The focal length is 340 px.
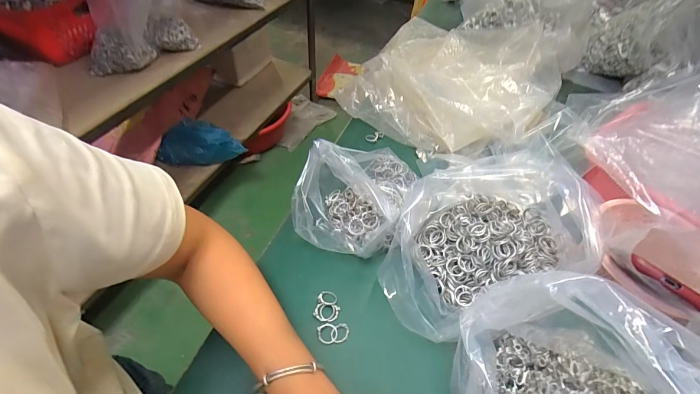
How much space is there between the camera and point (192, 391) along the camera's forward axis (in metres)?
0.33

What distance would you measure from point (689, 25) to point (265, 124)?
4.030 ft

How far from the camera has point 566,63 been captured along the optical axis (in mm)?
704

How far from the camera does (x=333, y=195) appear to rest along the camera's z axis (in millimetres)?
486

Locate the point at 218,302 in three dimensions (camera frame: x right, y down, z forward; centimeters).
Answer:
(-11.9, 9.6, 30.8)

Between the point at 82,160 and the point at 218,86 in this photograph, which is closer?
the point at 82,160

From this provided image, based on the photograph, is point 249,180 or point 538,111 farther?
point 249,180

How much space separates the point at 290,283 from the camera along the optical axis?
0.41 metres

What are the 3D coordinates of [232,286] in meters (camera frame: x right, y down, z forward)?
(-0.108, 0.082, 0.311)

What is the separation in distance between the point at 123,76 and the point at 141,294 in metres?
0.68

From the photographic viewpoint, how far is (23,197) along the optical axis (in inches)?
6.45

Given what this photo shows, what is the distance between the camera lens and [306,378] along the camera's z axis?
28.5cm

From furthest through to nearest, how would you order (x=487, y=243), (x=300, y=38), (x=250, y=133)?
(x=300, y=38)
(x=250, y=133)
(x=487, y=243)

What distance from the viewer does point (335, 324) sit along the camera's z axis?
0.38m

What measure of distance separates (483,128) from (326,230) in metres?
0.31

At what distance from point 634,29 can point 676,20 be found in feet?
0.21

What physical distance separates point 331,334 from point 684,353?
0.928 feet

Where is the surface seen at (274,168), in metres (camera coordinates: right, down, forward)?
(-0.328, -0.121, 1.468)

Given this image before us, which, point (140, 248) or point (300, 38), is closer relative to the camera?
point (140, 248)

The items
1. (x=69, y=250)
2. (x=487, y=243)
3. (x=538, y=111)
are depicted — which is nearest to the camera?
(x=69, y=250)

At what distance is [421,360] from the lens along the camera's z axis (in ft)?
1.19

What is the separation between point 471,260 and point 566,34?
56.3cm

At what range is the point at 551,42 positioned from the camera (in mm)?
693
